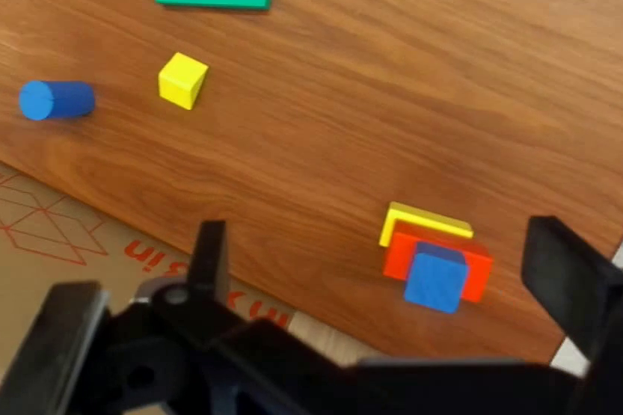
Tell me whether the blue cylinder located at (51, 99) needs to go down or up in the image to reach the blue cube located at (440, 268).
Down

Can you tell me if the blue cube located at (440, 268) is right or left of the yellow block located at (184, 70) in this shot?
Right

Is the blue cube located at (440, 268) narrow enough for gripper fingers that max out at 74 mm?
Yes

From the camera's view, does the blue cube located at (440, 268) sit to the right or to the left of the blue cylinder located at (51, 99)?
Right

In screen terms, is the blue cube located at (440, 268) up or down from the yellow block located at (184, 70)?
Down

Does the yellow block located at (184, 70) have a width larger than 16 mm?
Yes

